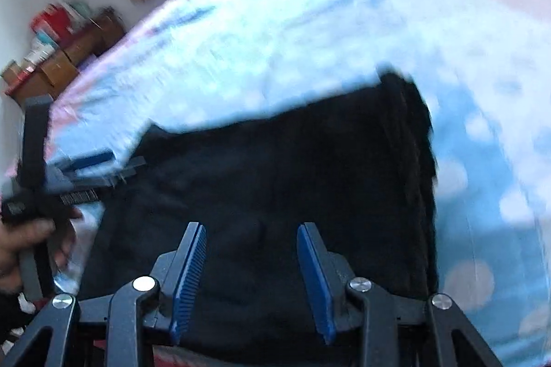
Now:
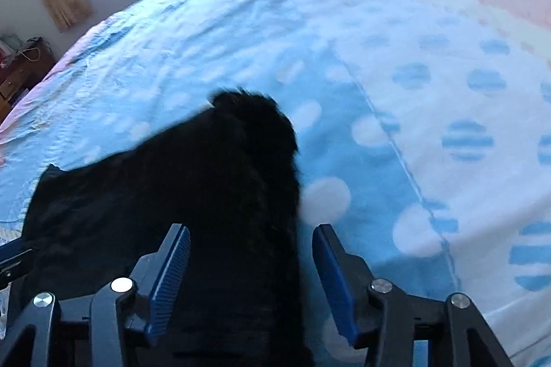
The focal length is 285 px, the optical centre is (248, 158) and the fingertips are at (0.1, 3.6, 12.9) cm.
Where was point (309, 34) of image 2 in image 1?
[413, 37]
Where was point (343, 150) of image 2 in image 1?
[460, 141]
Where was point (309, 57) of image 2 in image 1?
[419, 58]
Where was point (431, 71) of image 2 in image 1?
[522, 85]
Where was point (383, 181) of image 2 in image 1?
[491, 168]
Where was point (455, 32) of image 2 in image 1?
[539, 55]
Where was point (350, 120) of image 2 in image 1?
[463, 118]
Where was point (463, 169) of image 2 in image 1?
[548, 166]
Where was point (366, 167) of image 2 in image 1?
[478, 156]
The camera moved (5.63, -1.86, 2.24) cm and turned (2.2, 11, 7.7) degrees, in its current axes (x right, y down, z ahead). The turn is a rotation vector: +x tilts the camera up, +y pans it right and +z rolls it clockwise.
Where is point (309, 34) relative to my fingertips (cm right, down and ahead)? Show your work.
Same point in image 1: (413, 37)
Lens distortion: too large to triangulate
Estimated depth ~ 30.6 cm
Right of the camera ~ 7.1 cm
Down from the camera ~ -14.4 cm
From the fingertips = (right, down, depth) - fingertips = (7.1, -14.4, 30.6) - (0.1, 3.6, 12.9) = (7.0, -18.0, 17.7) cm
Between the fingers? no
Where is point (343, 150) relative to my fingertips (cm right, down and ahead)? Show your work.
Same point in image 1: (460, 141)
Lens distortion: too large to triangulate
Estimated depth ~ 16.1 cm
Right of the camera ~ 5.6 cm
Down from the camera ~ -0.5 cm
From the fingertips = (right, down, depth) - fingertips = (5.6, -0.5, 16.1) - (0.1, 3.6, 12.9) = (5.5, -4.1, 3.2) cm
Between the fingers? no
